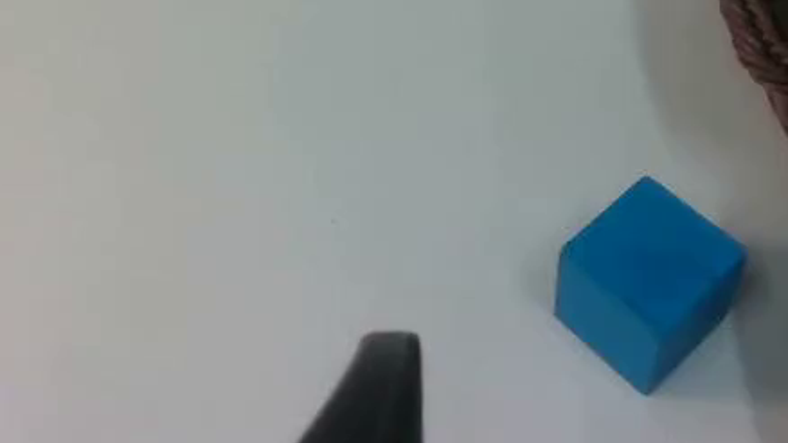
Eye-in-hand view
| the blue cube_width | 6.3 cm |
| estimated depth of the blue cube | 39.3 cm |
